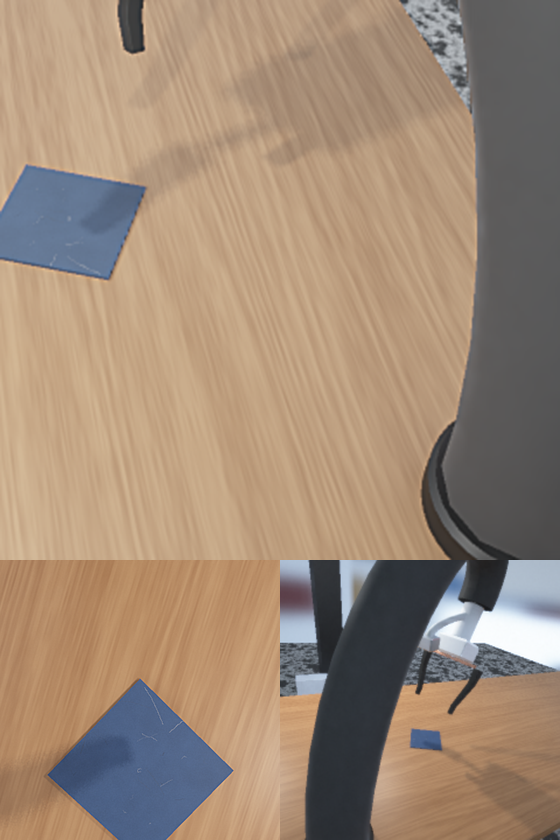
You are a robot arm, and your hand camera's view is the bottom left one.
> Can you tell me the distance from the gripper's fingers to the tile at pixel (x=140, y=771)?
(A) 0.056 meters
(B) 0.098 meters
(B)
